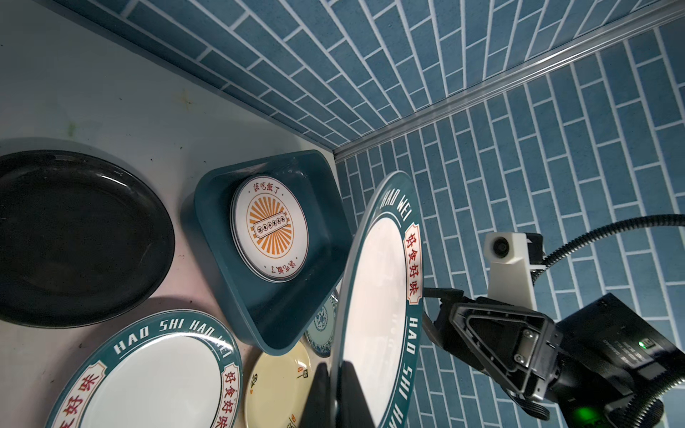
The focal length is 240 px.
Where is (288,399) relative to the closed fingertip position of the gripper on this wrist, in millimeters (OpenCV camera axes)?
(-75, 212, 315)

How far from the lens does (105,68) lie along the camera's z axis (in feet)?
0.904

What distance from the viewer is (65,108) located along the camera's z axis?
24.0cm

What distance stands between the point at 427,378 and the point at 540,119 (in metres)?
0.695

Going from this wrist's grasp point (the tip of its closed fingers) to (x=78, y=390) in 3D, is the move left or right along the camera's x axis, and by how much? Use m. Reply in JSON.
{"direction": "left", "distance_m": 0.215}

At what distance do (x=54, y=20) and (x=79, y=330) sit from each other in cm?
29.5

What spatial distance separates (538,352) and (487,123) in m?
0.601

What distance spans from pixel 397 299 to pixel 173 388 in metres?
0.267

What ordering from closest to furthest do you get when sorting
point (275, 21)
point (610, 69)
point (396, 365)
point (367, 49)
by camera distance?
point (396, 365) → point (275, 21) → point (367, 49) → point (610, 69)

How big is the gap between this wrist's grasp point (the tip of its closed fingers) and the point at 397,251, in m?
0.102

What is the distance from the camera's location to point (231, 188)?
0.380 meters

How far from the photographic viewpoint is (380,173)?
75.4 centimetres

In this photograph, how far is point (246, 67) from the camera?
15.75 inches

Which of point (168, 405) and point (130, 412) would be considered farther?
point (168, 405)

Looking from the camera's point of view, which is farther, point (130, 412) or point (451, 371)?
point (451, 371)

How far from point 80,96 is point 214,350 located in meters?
0.304

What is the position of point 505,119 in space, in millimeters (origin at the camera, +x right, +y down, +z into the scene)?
(426, -265, 593)

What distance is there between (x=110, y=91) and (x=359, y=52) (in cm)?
36.2

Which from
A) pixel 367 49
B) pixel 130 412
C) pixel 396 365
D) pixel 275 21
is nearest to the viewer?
pixel 396 365

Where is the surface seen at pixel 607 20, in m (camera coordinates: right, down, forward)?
(0.538, -0.392, 0.475)

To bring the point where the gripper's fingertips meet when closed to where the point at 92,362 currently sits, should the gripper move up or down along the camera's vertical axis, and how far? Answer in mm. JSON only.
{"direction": "down", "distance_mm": 54}

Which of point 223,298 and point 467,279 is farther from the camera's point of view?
point 467,279

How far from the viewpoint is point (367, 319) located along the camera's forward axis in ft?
0.496

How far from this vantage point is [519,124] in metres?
0.579

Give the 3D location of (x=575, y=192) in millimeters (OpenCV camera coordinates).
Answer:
(540, -88, 534)

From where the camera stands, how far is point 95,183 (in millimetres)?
237

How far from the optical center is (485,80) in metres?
0.586
